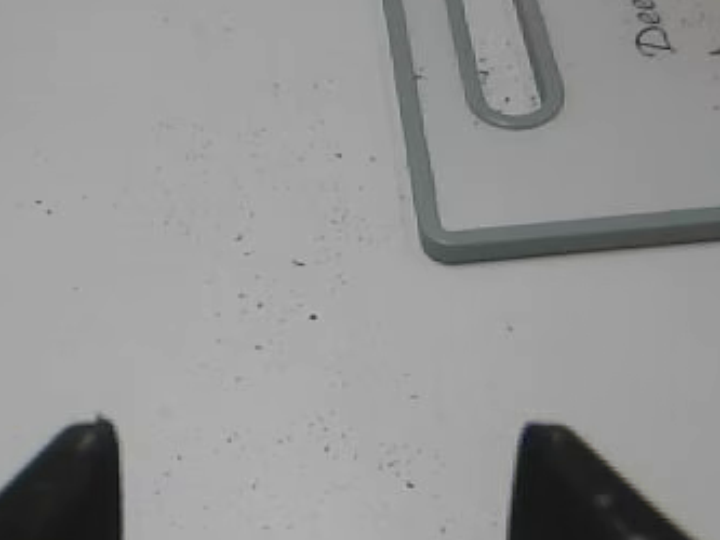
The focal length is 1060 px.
<question>How far is it, along the gripper's heading, from the fingertips to the cutting board @ (647, 100)?
a) 166 mm b) 323 mm</question>
<answer>b</answer>
<question>What left-right shift would put the TCP in line with the cutting board @ (647, 100)?
a) 139 mm right b) 139 mm left</question>
<answer>a</answer>
